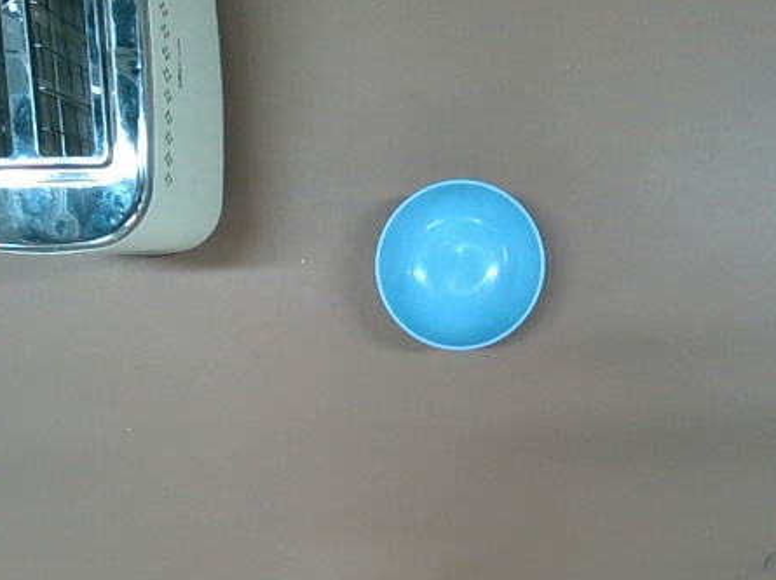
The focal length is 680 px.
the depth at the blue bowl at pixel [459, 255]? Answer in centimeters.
57.6 cm
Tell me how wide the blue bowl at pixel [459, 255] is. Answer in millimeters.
140 mm
